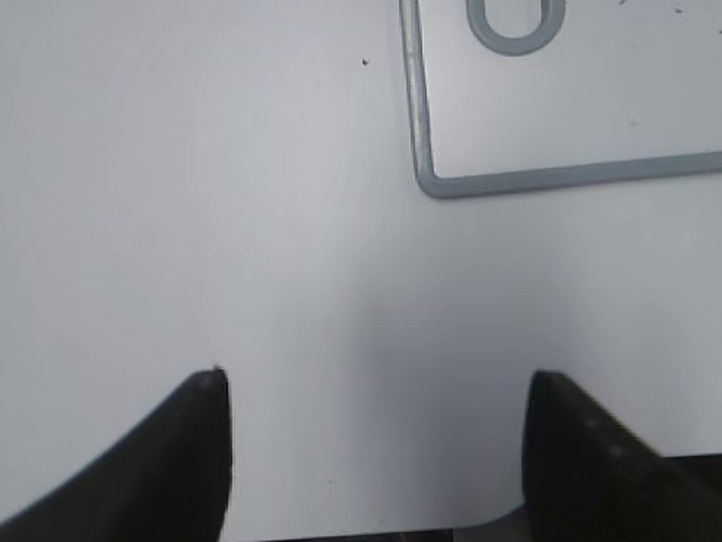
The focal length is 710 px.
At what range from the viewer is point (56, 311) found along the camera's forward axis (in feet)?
1.055

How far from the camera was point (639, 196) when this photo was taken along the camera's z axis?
304 mm

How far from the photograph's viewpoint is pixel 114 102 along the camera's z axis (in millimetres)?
314

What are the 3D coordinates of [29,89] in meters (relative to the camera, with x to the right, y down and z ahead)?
(-0.146, -0.080, 0.315)

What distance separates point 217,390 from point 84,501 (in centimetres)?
3.2

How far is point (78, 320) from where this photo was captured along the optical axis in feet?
1.054

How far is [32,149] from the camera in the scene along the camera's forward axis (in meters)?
0.317

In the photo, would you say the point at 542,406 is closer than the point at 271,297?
Yes

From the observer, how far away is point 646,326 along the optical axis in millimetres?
308

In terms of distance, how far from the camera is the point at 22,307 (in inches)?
12.68

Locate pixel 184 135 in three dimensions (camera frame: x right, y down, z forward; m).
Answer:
(-0.077, -0.060, 0.313)

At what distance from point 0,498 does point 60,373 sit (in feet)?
0.205

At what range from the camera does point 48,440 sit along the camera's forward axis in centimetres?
32.5

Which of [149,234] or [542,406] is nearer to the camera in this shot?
[542,406]

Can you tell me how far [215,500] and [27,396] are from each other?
247mm

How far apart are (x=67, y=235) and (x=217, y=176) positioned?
0.234 feet

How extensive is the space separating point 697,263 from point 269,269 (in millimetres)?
183

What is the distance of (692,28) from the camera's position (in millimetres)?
292

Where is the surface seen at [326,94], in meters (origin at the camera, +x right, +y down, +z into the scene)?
(-0.015, -0.077, 0.308)

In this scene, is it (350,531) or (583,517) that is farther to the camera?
(350,531)

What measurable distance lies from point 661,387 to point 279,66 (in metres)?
0.214
